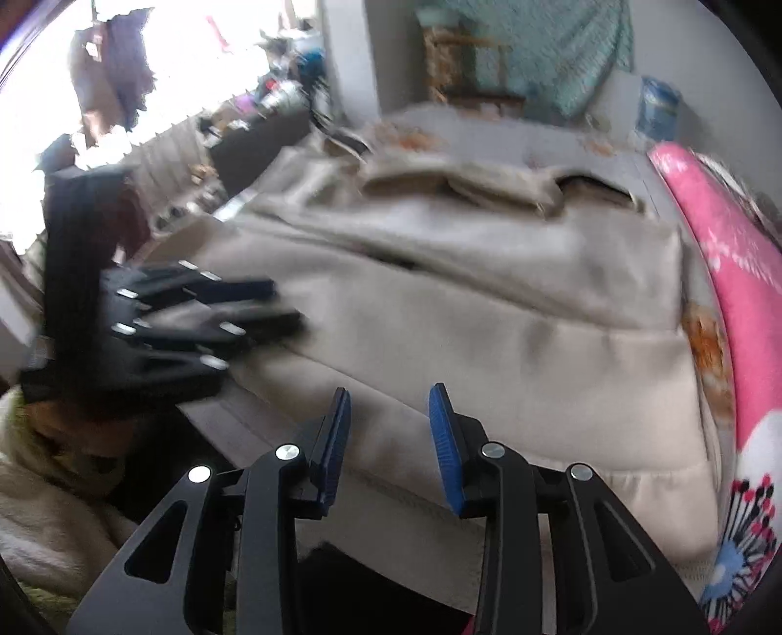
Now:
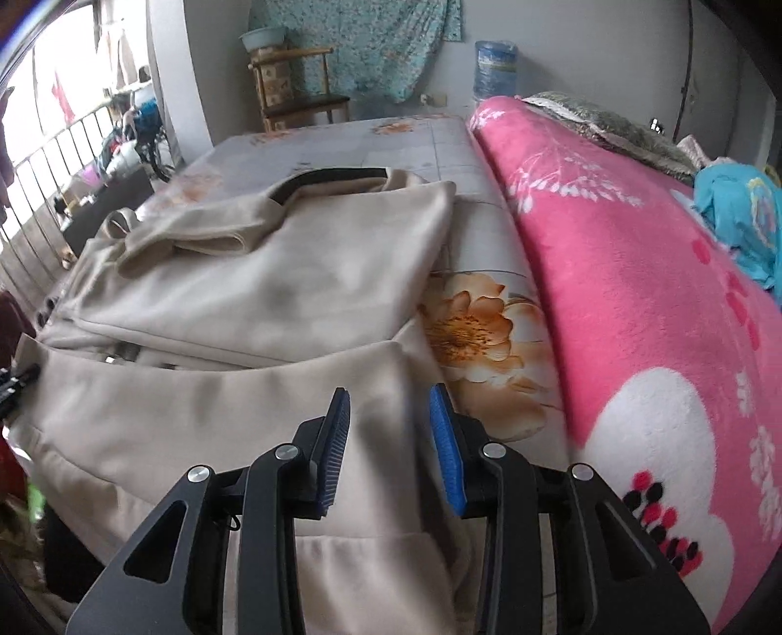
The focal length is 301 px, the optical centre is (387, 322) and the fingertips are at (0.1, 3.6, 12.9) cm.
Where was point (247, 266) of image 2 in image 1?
[554, 235]
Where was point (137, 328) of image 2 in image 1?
[420, 247]
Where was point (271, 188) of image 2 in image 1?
[552, 172]
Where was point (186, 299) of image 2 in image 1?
[490, 240]
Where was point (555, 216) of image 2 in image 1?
[736, 280]
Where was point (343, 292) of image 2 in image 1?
[638, 288]
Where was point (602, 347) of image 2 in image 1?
[758, 385]
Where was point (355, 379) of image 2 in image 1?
[670, 360]
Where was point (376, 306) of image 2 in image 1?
[661, 308]
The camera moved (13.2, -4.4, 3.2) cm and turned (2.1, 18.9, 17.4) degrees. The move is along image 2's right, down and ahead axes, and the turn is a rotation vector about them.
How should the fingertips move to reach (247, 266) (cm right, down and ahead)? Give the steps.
In image 1: (554, 235)
Lens distortion: too large to triangulate
Depth ≈ 19.7 cm
Right of the camera ≈ -10.0 cm
Down from the camera ≈ -4.0 cm
From the fingertips = (right, down, depth) − fingertips = (-10.0, -4.0, 19.7) − (0.1, 3.6, 12.9) = (-10.1, -7.6, 6.8) cm
Between the fingers? no
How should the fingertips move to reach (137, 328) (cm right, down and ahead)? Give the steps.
In image 1: (420, 247)
Lens distortion: too large to triangulate
Depth ≈ 16.9 cm
Right of the camera ≈ -18.9 cm
Down from the camera ≈ 0.5 cm
From the fingertips = (right, down, depth) − fingertips = (-18.9, 0.5, 16.9) − (0.1, 3.6, 12.9) = (-19.0, -3.1, 4.0) cm
Between the fingers? no
